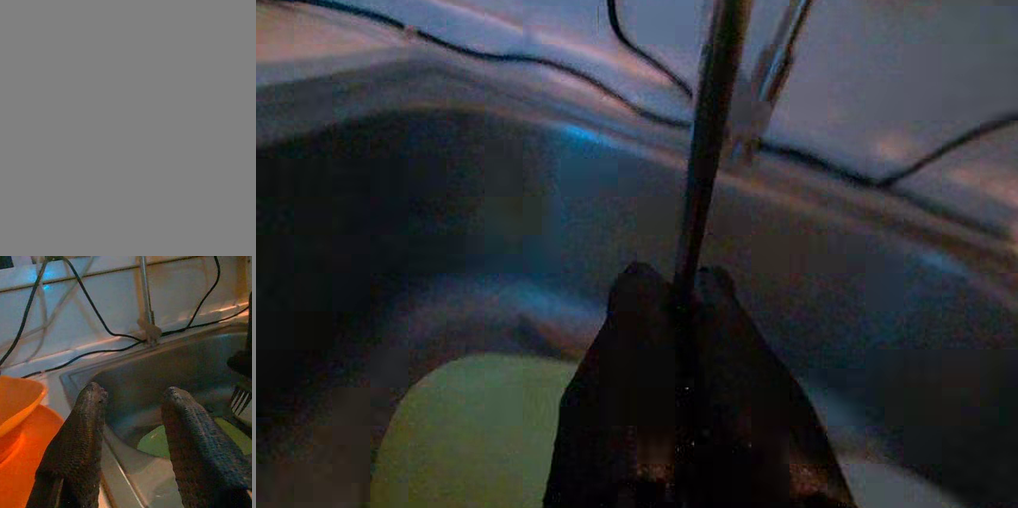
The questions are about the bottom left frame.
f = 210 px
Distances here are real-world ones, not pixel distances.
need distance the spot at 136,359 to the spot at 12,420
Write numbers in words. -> thirty-six centimetres
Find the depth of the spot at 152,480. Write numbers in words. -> eighteen centimetres
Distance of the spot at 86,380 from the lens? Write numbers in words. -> forty-three centimetres
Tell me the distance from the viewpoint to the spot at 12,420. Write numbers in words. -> eighteen centimetres
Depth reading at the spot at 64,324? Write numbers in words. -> fifty centimetres
